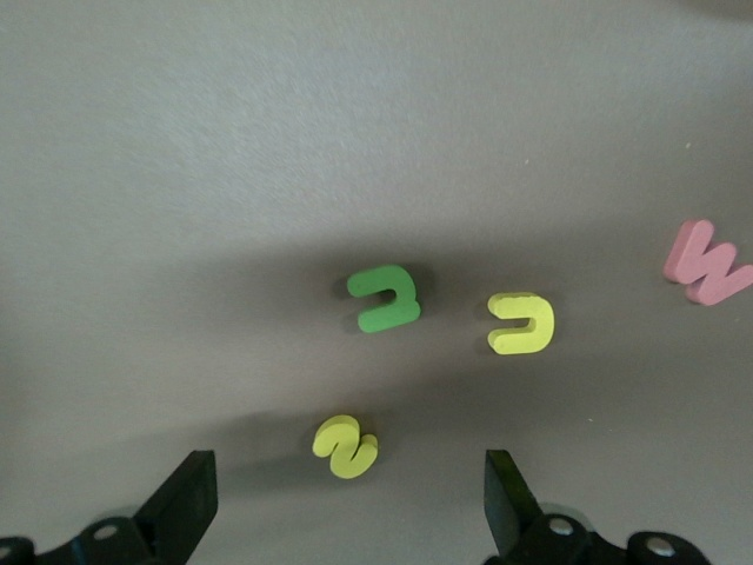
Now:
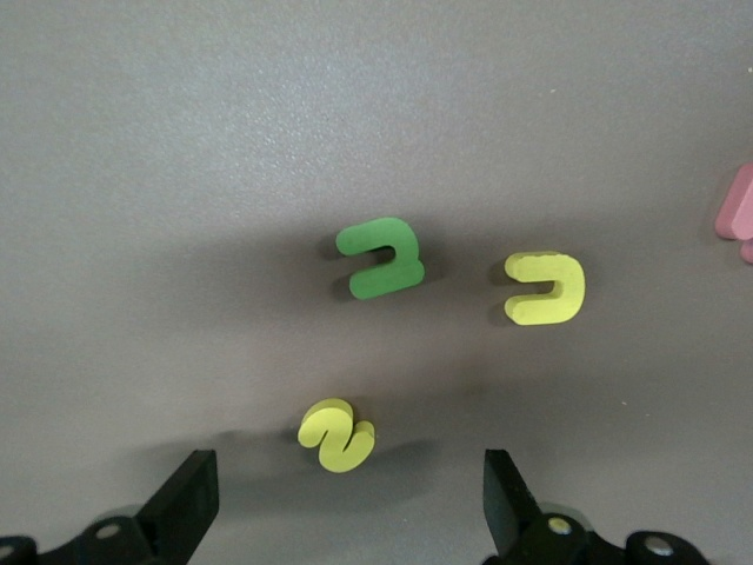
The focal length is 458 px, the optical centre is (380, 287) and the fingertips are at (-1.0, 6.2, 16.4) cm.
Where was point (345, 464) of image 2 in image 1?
[352, 471]
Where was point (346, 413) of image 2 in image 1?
[354, 428]
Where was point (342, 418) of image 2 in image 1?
[350, 432]
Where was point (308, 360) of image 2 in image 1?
[322, 382]
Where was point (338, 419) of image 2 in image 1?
[347, 433]
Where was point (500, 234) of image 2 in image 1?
[484, 278]
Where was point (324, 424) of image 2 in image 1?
[335, 437]
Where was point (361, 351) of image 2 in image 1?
[367, 375]
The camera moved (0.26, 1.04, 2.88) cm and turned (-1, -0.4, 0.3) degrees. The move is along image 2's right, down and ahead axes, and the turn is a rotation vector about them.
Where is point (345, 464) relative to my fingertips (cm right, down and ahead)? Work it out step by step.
In image 1: (352, 471)
Lens distortion: small, but there's too little parallax to triangulate reliably
Depth by eye ≈ 15.5 cm
Right of the camera = (x - centre x) * depth / focal length = (345 - 380) * 15.5 / 458 = -1.2 cm
Down from the camera = (y - centre y) * depth / focal length = (464 - 287) * 15.5 / 458 = 6.0 cm
From the fingertips = (right, down, depth) - fingertips = (-1.2, 6.0, 15.5) - (-1.0, 6.2, 16.4) = (-0.2, -0.2, -0.9) cm
If I closed now, would that point be between the fingertips? yes
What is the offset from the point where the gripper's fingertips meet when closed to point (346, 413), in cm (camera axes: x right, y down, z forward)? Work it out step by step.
In image 1: (354, 428)
Lens distortion: small
Without the rotation = (354, 428) rotated by (1, 0.4, -0.3) degrees = (358, 419)
Disparity in x = 358 - 346 = 12 px
Pixels from centre = 358 - 380 = -22 px
Depth = (focal length * move right - pixels from centre * move ahead) / disparity = (458 * 0.26 - (-22) * 2.88) / 12 = (119.08 - (-63.36)) / 12 = 182.44 / 12 = 15.2 cm
Right of the camera = (x - centre x) * depth / focal length = (346 - 380) * 15.2 / 458 = -1.1 cm
Down from the camera = (y - centre y) * depth / focal length = (413 - 287) * 15.2 / 458 = 4.2 cm
From the fingertips = (right, down, depth) - fingertips = (-1.1, 4.2, 15.2) - (-1.0, 6.2, 16.4) = (-0.1, -2.0, -1.2) cm
If I closed now, would that point be between the fingertips? no
